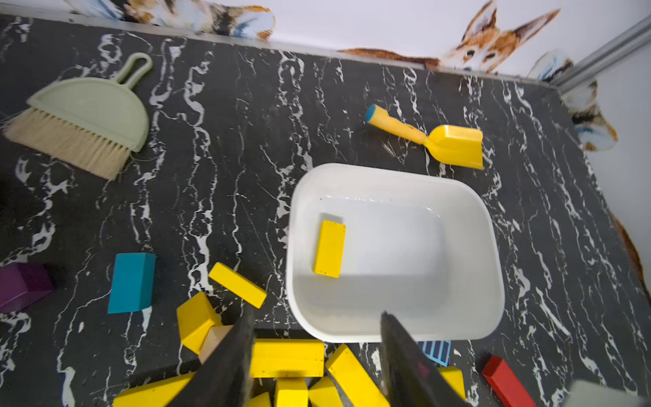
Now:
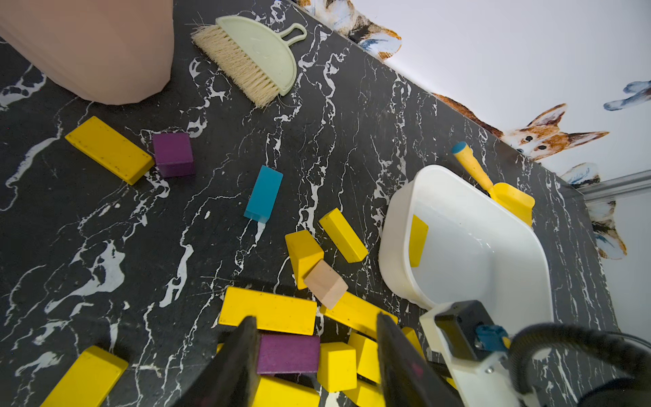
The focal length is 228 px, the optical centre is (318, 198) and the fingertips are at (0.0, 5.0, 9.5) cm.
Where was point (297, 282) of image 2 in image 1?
[197, 354]
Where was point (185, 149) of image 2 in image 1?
[17, 282]
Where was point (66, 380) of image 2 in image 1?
out of view
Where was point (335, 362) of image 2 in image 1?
out of view
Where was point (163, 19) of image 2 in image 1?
out of view
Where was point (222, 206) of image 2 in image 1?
[96, 309]
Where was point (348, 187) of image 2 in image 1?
[244, 220]
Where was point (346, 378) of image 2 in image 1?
out of view
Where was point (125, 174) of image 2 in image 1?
out of view
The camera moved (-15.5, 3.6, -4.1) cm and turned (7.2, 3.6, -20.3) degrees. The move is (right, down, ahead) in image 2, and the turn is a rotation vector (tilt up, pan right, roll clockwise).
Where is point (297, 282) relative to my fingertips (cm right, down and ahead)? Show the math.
In image 1: (197, 354)
Lens distortion: small
Corrected for the turn = (197, 354) rotated by (-7.2, -3.6, 20.3) degrees = (107, 344)
Shift in x = 107 - 297 = -190 px
Pixels from centre = 107 - 318 = -211 px
Depth = (focal length × move right - pixels from centre × move ahead) / shift = (228 × (-15.5) - (-211) × (-4.1)) / (-190) = (-3534 - 865.1) / (-190) = -4399.1 / (-190) = 23.2 cm
Right of the camera ≈ -2.1 cm
Down from the camera ≈ 8.0 cm
Offset = (right, down, depth) - fingertips = (-2.1, 8.0, 23.2) - (0.0, 5.0, 9.5) = (-2.1, 3.0, 13.7) cm
Between the fingers? no
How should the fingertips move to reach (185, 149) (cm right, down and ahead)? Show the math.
In image 1: (17, 282)
Lens distortion: small
Corrected for the turn = (17, 282) rotated by (-7.2, -3.6, 20.3) degrees = (-53, 196)
Shift in x = -53 - 185 = -238 px
Pixels from centre = -53 - 318 = -371 px
Depth = (focal length × move right - pixels from centre × move ahead) / shift = (228 × (-15.5) - (-371) × (-4.1)) / (-238) = (-3534 - 1521.1) / (-238) = -5055.1 / (-238) = 21.2 cm
Right of the camera ≈ -12.3 cm
Down from the camera ≈ -4.2 cm
Offset = (right, down, depth) - fingertips = (-12.3, -4.2, 21.2) - (0.0, 5.0, 9.5) = (-12.3, -9.2, 11.7) cm
Between the fingers? no
